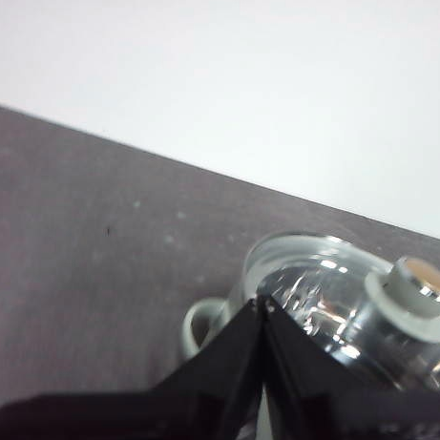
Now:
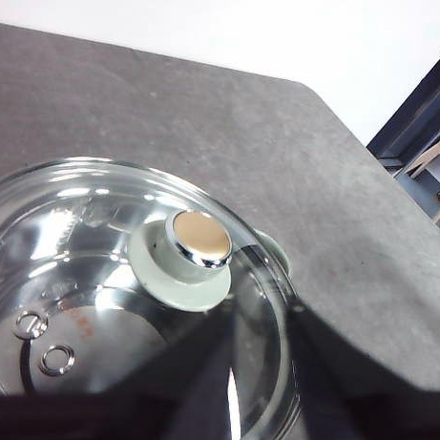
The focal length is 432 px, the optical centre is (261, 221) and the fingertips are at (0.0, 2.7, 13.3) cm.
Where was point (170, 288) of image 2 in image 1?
[401, 315]
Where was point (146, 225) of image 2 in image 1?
[378, 274]
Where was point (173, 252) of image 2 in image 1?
[404, 281]
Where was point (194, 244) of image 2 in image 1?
[423, 280]
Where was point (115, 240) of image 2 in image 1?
[350, 310]
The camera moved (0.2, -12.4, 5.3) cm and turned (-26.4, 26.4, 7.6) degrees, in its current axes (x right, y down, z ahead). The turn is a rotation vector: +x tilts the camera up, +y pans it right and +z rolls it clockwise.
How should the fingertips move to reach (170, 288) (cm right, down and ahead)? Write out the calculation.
In image 1: (401, 315)
Lens distortion: small
Corrected for the turn = (401, 315) rotated by (26.4, -26.4, -7.6) degrees = (192, 104)
Disparity in y = 104 − 288 = -184 px
Pixels from centre = 104 − 221 = -117 px
Depth = (focal length × move down − pixels from centre × move ahead) / disparity = (432 × (-12.4) − (-117) × 5.3) / (-184) = (-5356.8 − (-620.1)) / (-184) = -4736.7 / (-184) = 25.7 cm
Right of the camera = (x − centre x) × depth / focal length = (170 − 261) × 25.7 / 432 = -5.4 cm
Down from the camera = (y − centre y) × depth / focal length = (288 − 221) × 25.7 / 432 = 4.0 cm
Offset = (right, down, depth) − fingertips = (-5.4, 4.0, 25.7) − (0.0, 2.7, 13.3) = (-5.4, 1.3, 12.4) cm
Is that point where the fingertips would close? no
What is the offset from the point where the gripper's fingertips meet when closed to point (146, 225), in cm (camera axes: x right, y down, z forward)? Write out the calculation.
In image 1: (378, 274)
Lens distortion: small
Corrected for the turn = (378, 274) rotated by (26.4, -26.4, -7.6) degrees = (165, 63)
Disparity in y = 63 − 225 = -162 px
Pixels from centre = 63 − 221 = -158 px
Depth = (focal length × move down − pixels from centre × move ahead) / disparity = (432 × (-12.4) − (-158) × 5.3) / (-162) = (-5356.8 − (-837.4)) / (-162) = -4519.4 / (-162) = 27.9 cm
Right of the camera = (x − centre x) × depth / focal length = (146 − 261) × 27.9 / 432 = -7.4 cm
Down from the camera = (y − centre y) × depth / focal length = (225 − 221) × 27.9 / 432 = 0.3 cm
Offset = (right, down, depth) − fingertips = (-7.4, 0.3, 27.9) − (0.0, 2.7, 13.3) = (-7.4, -2.4, 14.6) cm
Is that point where the fingertips would close? no
